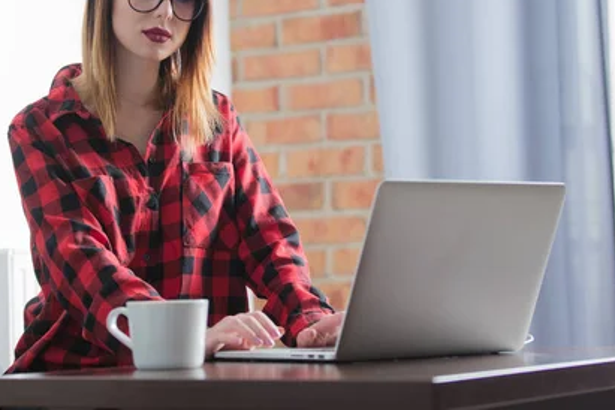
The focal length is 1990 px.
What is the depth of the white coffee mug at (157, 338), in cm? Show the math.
Opposite edges: (106, 329), (208, 329)
Physical size ~ 15.2 cm
Apparent size = 208 - 106 = 102 px
Distance = focal length * physical size / apparent size = 1990 * 15.2 / 102 = 296.5 cm
